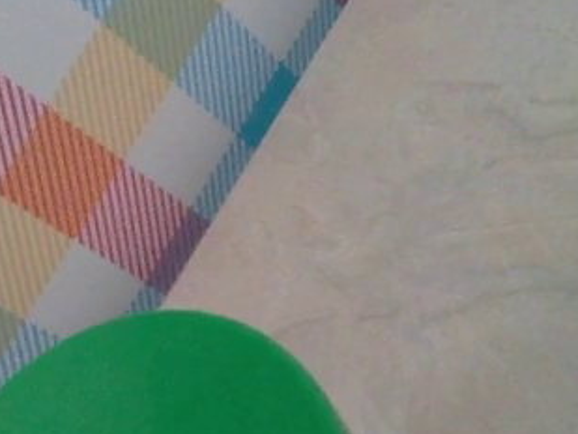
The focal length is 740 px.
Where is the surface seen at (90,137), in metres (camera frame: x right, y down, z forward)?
(-0.180, -0.071, 0.664)

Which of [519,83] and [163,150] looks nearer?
[519,83]

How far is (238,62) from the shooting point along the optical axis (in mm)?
740

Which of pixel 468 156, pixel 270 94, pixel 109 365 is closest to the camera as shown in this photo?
pixel 109 365

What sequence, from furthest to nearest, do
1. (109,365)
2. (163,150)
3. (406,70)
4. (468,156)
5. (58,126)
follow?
(163,150), (58,126), (406,70), (468,156), (109,365)

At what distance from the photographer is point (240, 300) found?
58.2cm

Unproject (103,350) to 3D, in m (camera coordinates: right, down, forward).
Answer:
(-0.016, 0.012, 0.062)

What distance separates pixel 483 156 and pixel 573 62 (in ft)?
0.251

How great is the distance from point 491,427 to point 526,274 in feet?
0.295

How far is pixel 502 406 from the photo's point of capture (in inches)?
15.15

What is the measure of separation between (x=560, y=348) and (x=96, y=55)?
462mm

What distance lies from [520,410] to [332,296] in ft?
0.554

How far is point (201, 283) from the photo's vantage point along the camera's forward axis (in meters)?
0.629

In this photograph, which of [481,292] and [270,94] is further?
[270,94]

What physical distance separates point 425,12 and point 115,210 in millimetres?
322

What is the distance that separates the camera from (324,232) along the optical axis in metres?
0.556

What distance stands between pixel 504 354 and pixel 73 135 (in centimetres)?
42.5

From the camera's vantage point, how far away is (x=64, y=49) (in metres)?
0.637

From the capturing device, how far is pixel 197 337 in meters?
0.061

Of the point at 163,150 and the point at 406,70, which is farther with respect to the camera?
the point at 163,150

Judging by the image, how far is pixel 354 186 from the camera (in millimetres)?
562

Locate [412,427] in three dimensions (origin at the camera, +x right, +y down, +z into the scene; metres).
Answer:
(0.070, 0.119, 0.413)

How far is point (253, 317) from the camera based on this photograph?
56.0 centimetres
